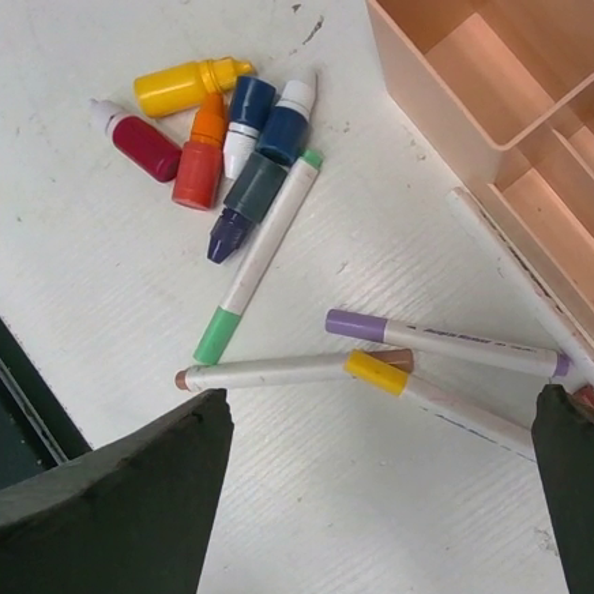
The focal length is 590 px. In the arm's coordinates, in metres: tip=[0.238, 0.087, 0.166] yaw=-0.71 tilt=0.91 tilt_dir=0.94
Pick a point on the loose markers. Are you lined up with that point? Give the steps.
Loose markers: at (442, 342)
Going straight down, the gripper lands at: (411, 377)
Error right in the picture ≈ 0.014 m
Error up in the picture ≈ 0.017 m
Picture right, in the arm's axes = (cos(yaw), sin(yaw)) = (cos(-0.71), sin(-0.71)) = (0.758, -0.652)
Picture up, in the arm's axes = (-sin(yaw), cos(yaw)) = (0.652, 0.758)
Move = error right × picture right + error up × picture up = 0.014 × (0.758, -0.652) + 0.017 × (0.652, 0.758) = (0.022, 0.004) m
Target = tip + move = (0.238, 0.087) + (0.022, 0.004) = (0.260, 0.091) m
Distance to move = √(0.022² + 0.004²) = 0.022 m
Lined up (within 0.02 m)? 0.022 ≥ 0.02, so no
